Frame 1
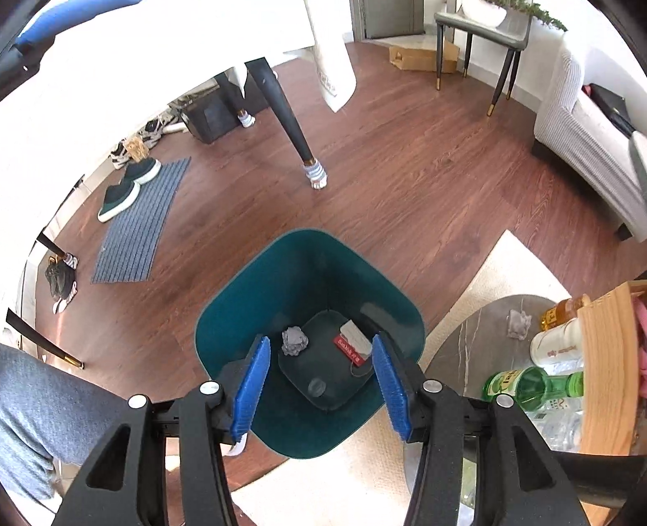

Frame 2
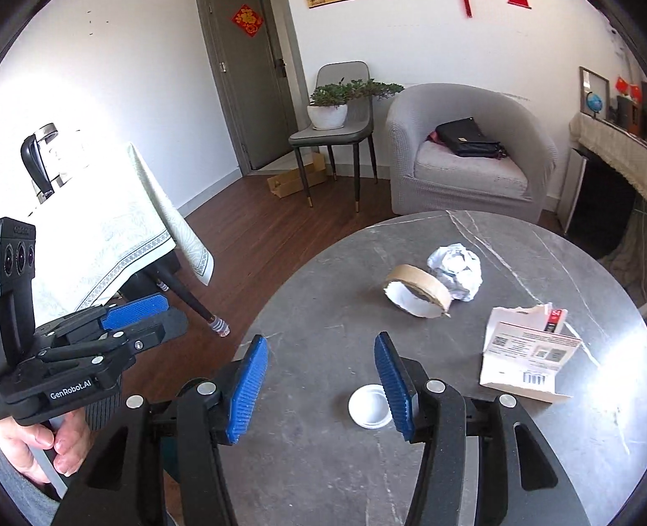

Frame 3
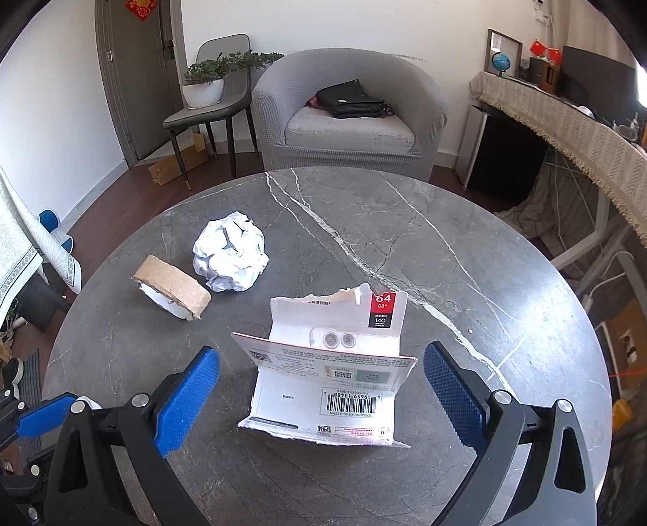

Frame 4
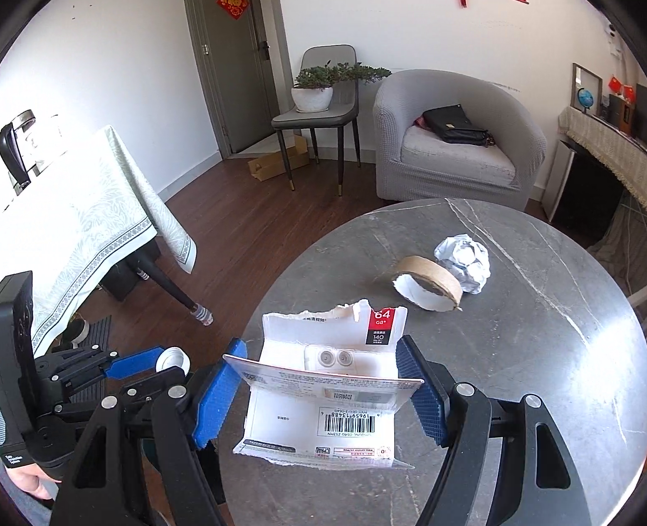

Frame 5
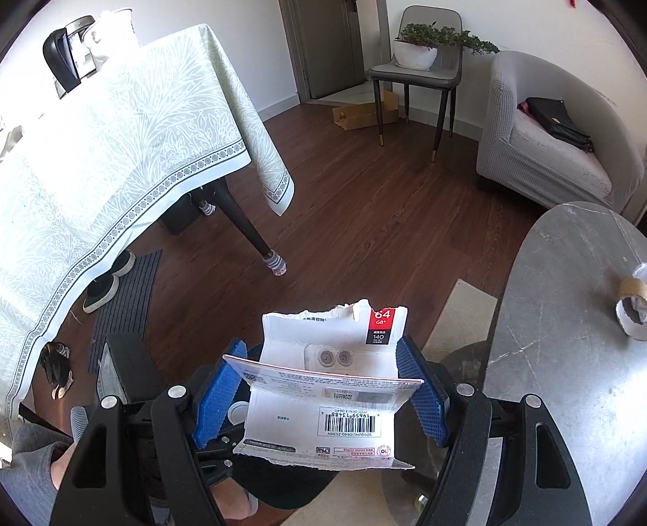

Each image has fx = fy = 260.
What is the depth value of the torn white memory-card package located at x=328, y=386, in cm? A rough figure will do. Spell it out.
Nine centimetres

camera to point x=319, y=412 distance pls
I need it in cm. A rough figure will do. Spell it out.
Eleven centimetres

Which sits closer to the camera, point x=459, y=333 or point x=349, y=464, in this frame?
Point x=349, y=464

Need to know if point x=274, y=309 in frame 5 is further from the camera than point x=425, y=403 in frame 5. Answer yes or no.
Yes

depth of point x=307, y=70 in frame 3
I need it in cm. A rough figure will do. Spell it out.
Ninety-seven centimetres

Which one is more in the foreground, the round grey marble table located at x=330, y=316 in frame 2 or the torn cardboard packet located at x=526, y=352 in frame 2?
The torn cardboard packet

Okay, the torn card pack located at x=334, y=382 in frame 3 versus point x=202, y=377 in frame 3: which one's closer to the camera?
Point x=202, y=377 in frame 3

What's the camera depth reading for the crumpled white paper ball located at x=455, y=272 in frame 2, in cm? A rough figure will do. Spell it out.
Nineteen centimetres

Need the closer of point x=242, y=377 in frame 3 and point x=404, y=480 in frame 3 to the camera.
Point x=404, y=480 in frame 3

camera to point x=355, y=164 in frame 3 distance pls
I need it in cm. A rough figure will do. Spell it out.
Ninety centimetres

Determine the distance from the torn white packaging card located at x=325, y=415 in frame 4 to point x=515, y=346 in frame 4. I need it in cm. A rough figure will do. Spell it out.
Seventeen centimetres

